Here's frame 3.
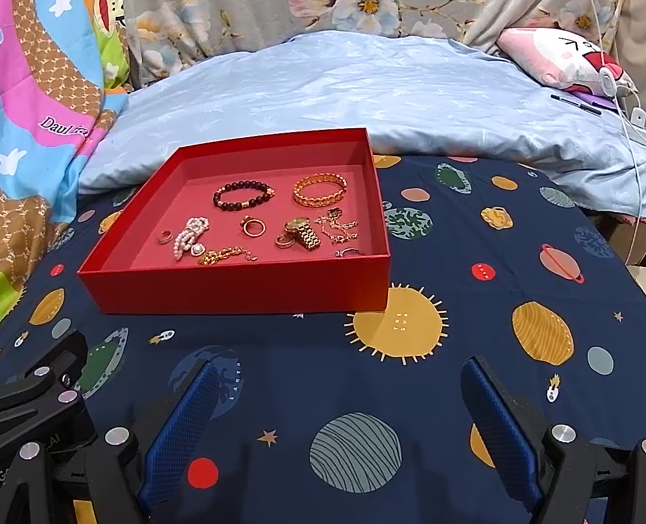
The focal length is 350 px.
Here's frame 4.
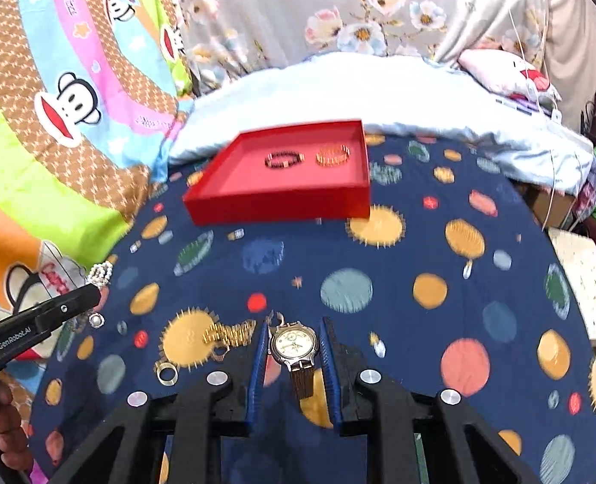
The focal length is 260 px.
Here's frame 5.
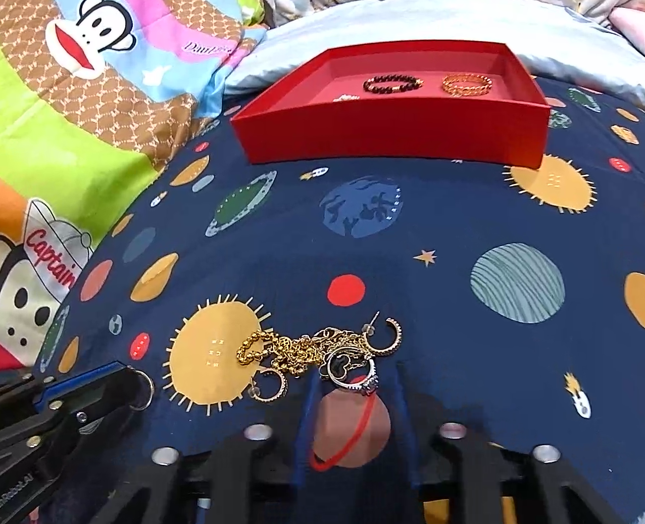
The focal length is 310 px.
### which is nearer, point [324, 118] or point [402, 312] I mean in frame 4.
The closer one is point [402, 312].

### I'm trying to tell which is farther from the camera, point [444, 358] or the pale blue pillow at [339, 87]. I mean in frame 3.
The pale blue pillow at [339, 87] lies farther out.

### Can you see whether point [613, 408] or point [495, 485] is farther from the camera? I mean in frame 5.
Point [613, 408] is the farther one.

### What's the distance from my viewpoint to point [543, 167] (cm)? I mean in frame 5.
Somewhere near 17.5 centimetres.

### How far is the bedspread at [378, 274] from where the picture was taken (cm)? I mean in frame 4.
24.9 centimetres or so.

